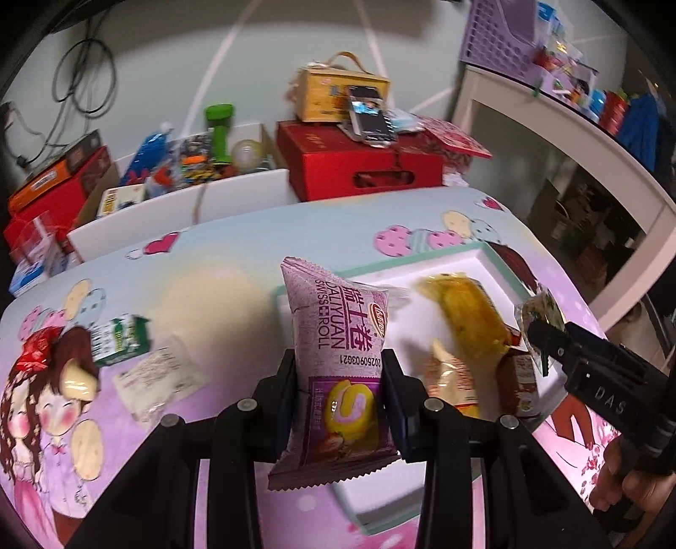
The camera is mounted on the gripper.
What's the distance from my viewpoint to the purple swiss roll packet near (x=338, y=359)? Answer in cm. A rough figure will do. approx. 10cm
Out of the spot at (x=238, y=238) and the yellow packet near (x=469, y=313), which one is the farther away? the spot at (x=238, y=238)
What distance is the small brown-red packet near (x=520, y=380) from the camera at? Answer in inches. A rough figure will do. approx. 8in
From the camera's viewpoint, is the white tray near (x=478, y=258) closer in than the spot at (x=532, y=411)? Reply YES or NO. NO
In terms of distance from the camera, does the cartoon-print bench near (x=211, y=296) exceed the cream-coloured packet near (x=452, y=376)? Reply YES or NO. YES
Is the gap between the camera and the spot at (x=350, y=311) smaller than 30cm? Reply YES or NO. YES
